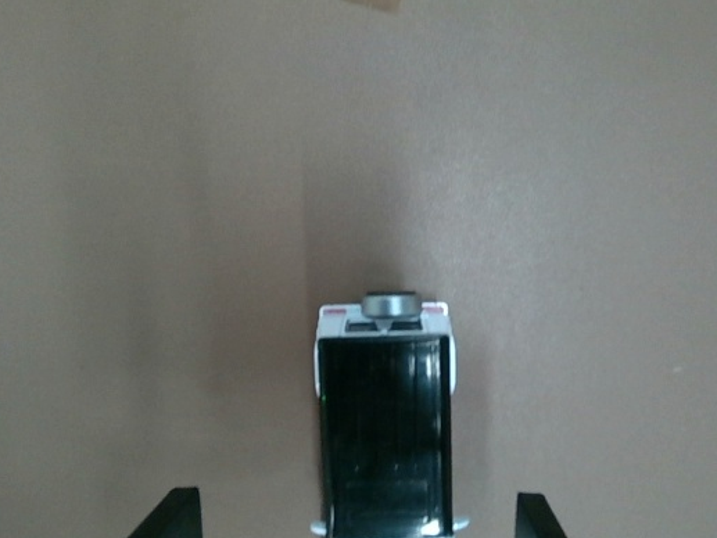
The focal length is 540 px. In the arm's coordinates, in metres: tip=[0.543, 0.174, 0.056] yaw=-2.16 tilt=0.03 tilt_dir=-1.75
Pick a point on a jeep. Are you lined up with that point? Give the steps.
Jeep: pixel (384, 461)
Going straight down, the gripper lands at: (364, 482)
Gap right in the picture ≈ 0.007 m
Gap up in the picture ≈ 0.007 m
Picture right, in the arm's axes = (cos(yaw), sin(yaw)) = (cos(-2.16), sin(-2.16)) = (-0.556, -0.831)
Picture up, in the arm's axes = (-sin(yaw), cos(yaw)) = (0.831, -0.556)
Move = gap right × picture right + gap up × picture up = 0.007 × (-0.556, -0.831) + 0.007 × (0.831, -0.556) = (0.002, -0.010) m
Goal = tip + move = (0.543, 0.174) + (0.002, -0.010) = (0.545, 0.164) m
Length of the move = √(0.002² + (-0.010)²) = 0.010 m
Lined up (within 0.02 m)? 0.010 < 0.02, so yes
